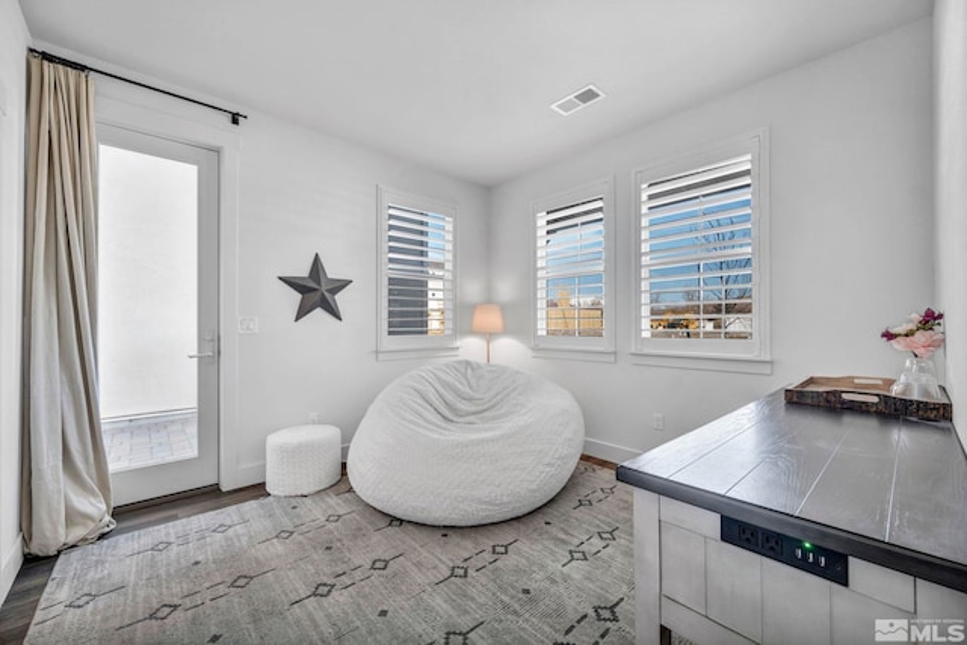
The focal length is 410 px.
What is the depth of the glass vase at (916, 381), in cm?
156.4
